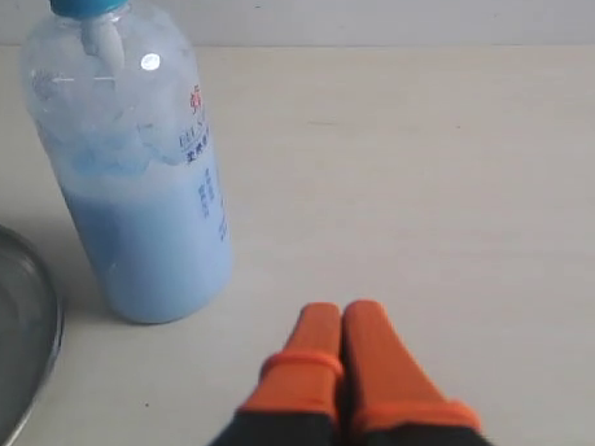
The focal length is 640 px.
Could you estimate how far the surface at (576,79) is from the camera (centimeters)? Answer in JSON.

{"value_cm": 59.4}

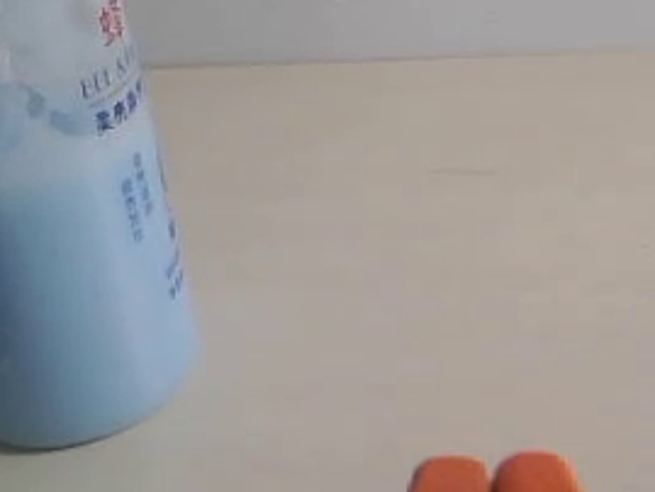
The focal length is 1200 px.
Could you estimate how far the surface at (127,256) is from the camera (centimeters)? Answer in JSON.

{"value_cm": 42.0}

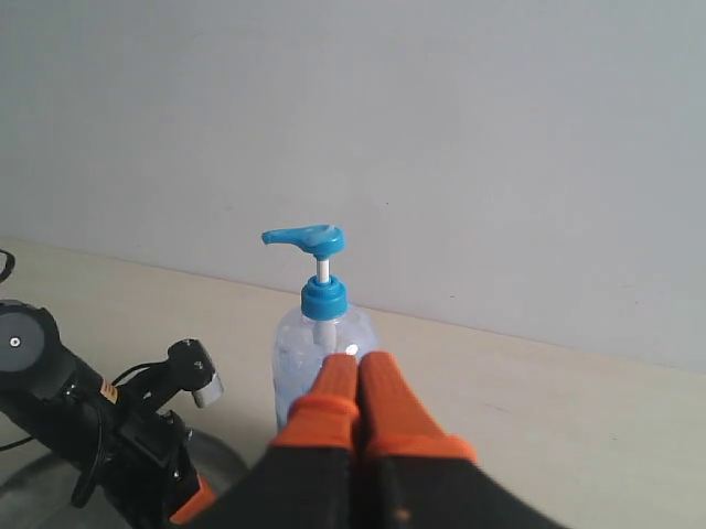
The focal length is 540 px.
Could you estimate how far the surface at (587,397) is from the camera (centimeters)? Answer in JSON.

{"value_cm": 62.3}

